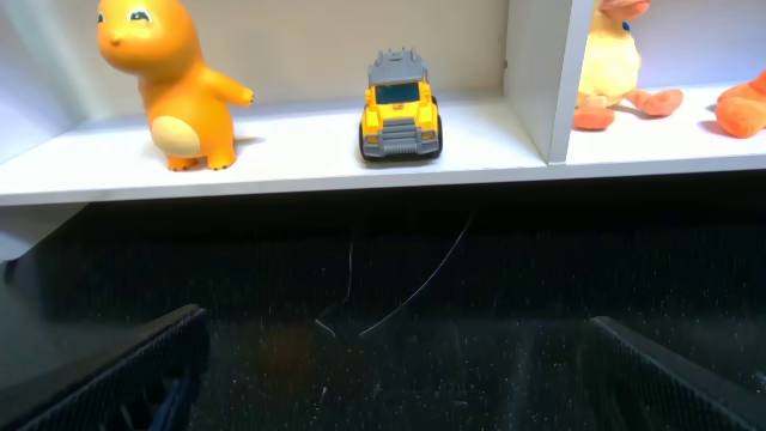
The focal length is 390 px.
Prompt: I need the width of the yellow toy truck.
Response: 52 mm

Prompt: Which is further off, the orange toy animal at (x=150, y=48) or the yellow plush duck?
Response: the yellow plush duck

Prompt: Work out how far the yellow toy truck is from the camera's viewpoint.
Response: 279 mm

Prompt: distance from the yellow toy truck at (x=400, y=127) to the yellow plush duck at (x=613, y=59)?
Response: 193 mm

